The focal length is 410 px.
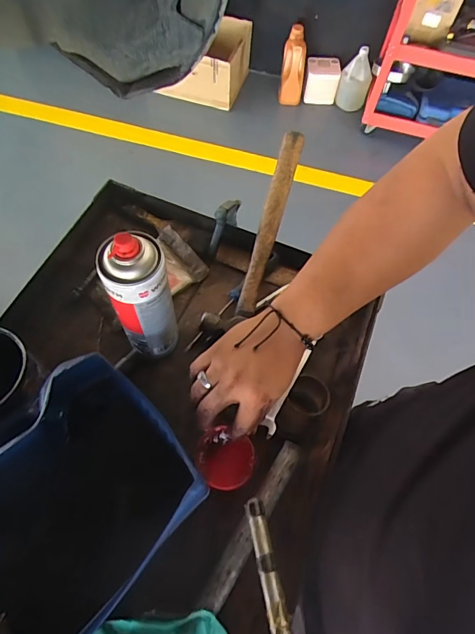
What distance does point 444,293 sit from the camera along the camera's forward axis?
544 millimetres

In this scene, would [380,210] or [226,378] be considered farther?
[226,378]

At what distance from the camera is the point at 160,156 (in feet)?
5.639

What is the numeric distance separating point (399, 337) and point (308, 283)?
24.6 centimetres

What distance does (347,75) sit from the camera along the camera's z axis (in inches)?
73.92

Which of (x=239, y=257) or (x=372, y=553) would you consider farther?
(x=239, y=257)

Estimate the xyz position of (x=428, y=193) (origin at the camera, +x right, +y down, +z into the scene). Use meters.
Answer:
(0.165, -0.107, 0.351)

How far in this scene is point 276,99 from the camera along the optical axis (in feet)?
6.710

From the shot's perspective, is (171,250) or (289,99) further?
(289,99)

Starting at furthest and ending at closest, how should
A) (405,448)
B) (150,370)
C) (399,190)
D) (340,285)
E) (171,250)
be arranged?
(171,250) > (150,370) > (340,285) > (399,190) > (405,448)

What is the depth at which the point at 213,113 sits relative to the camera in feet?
6.601

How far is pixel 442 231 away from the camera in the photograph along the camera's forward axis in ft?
1.247

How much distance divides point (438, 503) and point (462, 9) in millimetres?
1888

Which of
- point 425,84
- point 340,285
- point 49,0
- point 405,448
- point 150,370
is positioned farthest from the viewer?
point 425,84

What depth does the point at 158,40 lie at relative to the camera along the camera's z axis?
0.716ft

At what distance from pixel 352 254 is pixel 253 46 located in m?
2.126

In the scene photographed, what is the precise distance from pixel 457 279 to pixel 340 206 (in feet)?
4.338

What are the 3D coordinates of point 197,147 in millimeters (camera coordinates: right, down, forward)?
(-180, -767, 1835)

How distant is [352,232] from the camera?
385mm

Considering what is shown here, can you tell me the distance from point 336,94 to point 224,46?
0.626 meters

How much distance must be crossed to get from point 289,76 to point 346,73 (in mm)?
272

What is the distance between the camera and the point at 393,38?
1525 mm

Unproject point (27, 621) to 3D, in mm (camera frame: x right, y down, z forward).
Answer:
(-213, 309, 431)
